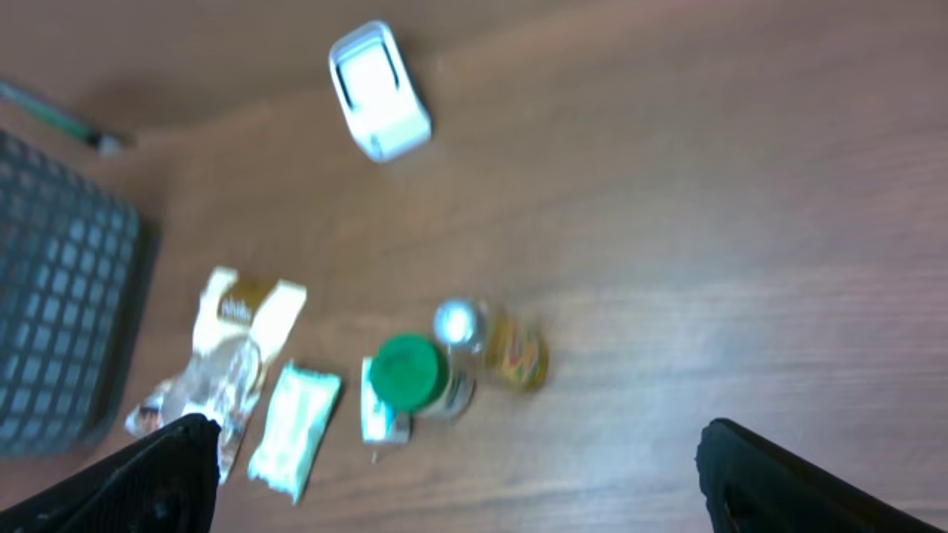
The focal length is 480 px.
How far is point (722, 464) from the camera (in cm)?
8.7
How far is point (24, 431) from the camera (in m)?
0.545
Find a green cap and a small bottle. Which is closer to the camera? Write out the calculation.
Green cap: pixel (409, 372), depth ≈ 40.6 cm
Small bottle: pixel (479, 330), depth ≈ 32.0 cm
Depths: 32.0 < 40.6
Closer: small bottle
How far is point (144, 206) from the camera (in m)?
0.798
